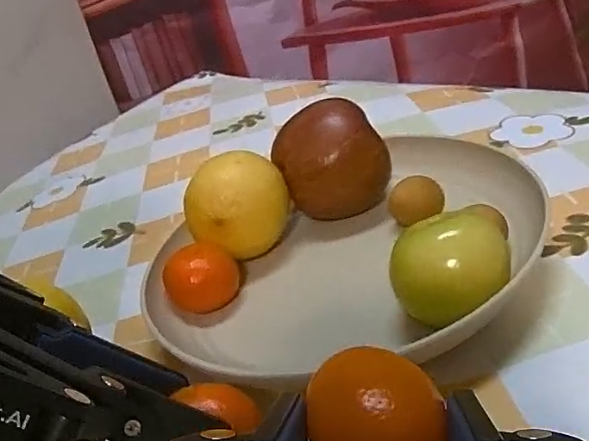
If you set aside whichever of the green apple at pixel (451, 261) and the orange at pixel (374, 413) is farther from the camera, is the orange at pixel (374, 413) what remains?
yes
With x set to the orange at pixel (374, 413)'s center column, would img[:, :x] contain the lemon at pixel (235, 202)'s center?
yes
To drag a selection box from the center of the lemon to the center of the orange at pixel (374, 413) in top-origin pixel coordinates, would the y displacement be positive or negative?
positive
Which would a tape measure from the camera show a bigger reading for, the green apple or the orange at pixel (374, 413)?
the green apple
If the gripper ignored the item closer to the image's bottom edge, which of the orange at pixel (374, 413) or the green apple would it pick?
the green apple
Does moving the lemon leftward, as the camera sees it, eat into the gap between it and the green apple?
no
